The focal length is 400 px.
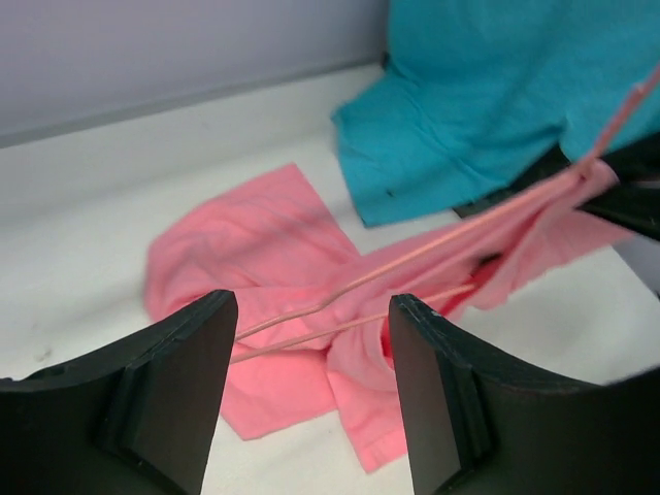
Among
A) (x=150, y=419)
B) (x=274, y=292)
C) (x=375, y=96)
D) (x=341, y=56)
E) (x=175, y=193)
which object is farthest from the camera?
(x=341, y=56)

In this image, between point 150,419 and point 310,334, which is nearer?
point 150,419

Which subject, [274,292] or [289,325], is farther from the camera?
[274,292]

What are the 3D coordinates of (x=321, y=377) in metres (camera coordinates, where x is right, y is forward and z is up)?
(-0.006, 0.478, -0.147)

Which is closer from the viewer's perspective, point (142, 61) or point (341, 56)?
point (142, 61)

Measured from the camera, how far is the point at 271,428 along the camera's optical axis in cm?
44.0

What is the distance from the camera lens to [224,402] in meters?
0.440

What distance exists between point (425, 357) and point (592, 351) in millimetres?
618

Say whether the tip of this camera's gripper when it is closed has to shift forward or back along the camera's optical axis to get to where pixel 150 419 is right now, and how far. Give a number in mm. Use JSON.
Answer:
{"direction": "back", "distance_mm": 69}

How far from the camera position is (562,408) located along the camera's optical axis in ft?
0.146

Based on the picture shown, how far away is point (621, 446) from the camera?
0.126ft

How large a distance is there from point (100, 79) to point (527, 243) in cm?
57.3

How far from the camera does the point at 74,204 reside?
19.82 inches

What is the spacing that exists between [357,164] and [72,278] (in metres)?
0.419

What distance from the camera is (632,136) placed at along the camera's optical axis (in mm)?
496

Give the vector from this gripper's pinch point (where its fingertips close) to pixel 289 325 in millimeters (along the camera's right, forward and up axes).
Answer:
(-38, 324, -67)

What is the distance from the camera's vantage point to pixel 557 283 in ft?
2.049

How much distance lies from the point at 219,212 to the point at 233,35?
0.274 m

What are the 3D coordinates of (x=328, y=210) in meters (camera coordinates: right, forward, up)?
(0.004, 0.587, 0.062)

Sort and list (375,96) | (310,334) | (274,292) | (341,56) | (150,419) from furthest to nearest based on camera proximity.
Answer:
(341,56)
(375,96)
(274,292)
(310,334)
(150,419)

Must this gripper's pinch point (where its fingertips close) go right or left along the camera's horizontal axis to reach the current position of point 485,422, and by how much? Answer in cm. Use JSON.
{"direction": "right", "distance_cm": 3.0}

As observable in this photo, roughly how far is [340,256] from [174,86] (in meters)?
0.368

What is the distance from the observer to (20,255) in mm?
461

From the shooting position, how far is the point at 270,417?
44.5 cm

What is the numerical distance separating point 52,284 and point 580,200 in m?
0.515

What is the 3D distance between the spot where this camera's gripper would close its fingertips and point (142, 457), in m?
0.082

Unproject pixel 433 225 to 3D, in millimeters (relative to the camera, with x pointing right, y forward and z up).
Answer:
(166, 621, 44)
